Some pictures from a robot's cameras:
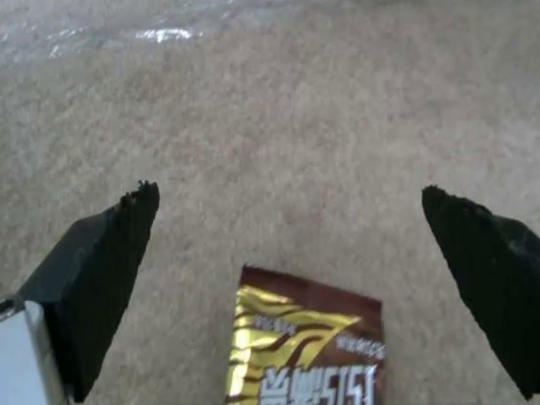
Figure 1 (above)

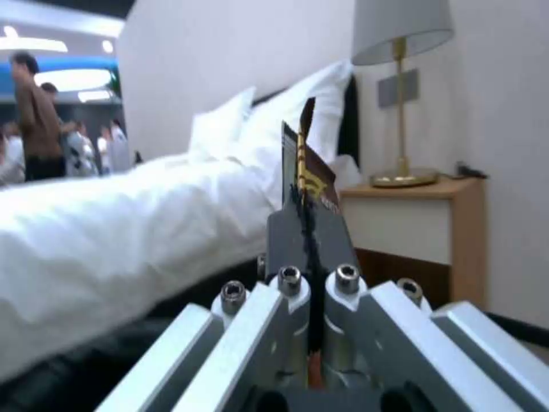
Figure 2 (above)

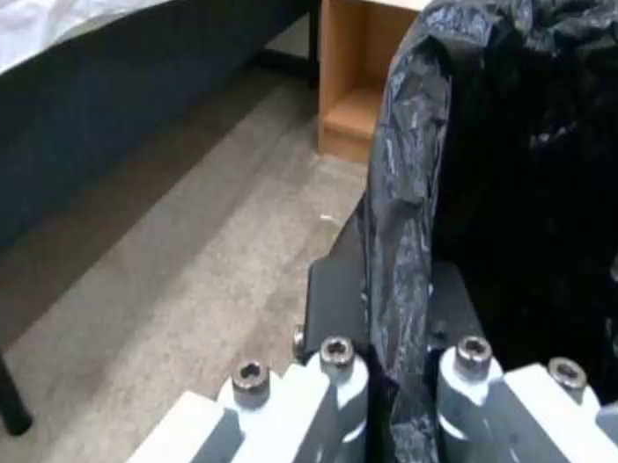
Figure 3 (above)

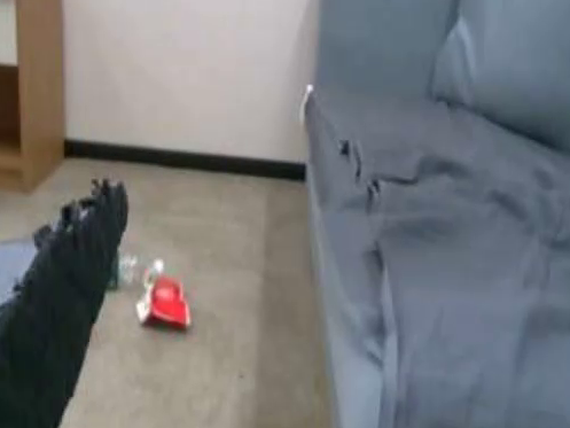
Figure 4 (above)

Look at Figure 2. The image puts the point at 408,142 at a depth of 46.7in.
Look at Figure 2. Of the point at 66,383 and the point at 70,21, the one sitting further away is the point at 70,21.
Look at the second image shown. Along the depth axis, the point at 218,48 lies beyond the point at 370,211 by 46.0in.
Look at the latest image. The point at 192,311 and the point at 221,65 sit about 34.0in from each other.
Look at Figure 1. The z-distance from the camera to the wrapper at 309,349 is 6.4in.
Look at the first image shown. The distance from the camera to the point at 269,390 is 6.1in.
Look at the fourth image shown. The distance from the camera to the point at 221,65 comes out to 74.4in.
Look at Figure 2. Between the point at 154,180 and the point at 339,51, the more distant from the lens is the point at 339,51.
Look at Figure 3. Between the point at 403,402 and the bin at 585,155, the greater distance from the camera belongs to the bin at 585,155.
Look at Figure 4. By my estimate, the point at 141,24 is 73.0in from the camera.
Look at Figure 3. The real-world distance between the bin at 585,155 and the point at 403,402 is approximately 5.2in.
